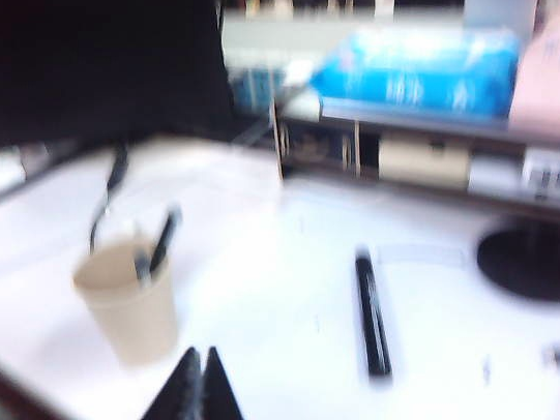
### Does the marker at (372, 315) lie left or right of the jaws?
right

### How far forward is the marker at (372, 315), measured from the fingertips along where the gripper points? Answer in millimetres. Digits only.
205

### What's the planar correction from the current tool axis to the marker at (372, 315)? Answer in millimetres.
right by 104, down by 219

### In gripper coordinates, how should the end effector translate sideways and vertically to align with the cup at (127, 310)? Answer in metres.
left by 0.080, down by 0.176

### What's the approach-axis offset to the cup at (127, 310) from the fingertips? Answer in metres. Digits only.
0.168

